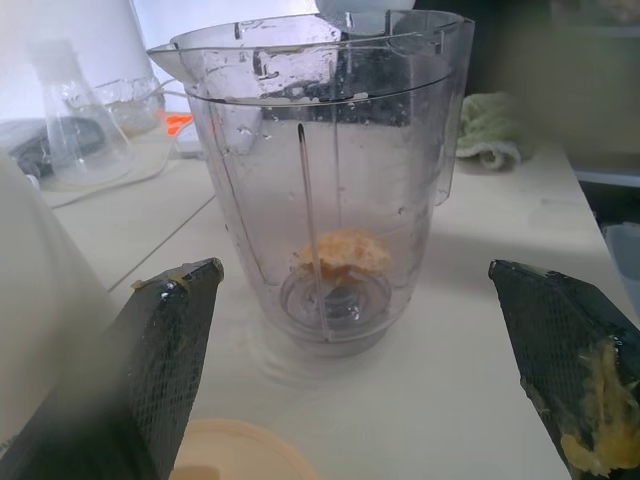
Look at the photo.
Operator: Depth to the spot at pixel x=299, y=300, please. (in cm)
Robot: Approximately 21.7cm.
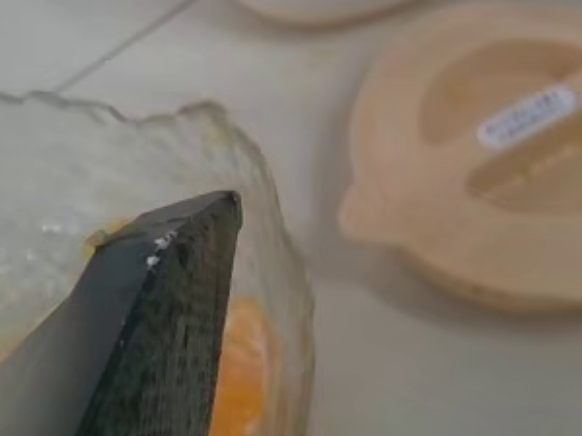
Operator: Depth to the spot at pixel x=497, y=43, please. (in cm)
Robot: Approximately 27.7cm.
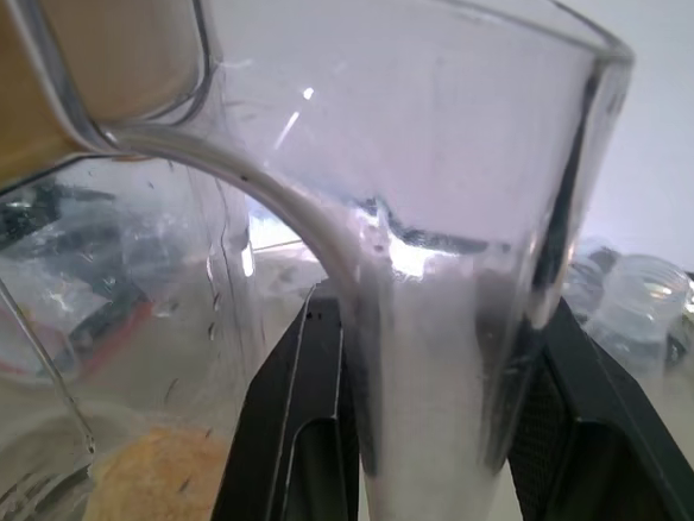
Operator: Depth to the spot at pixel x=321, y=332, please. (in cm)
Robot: Approximately 7.0cm.
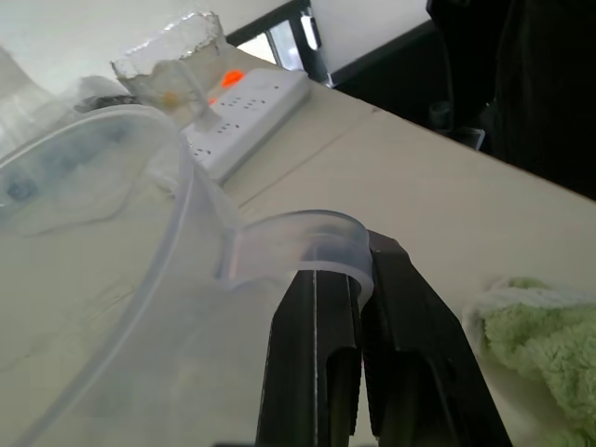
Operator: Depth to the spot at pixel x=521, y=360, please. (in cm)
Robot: Approximately 14.8cm.
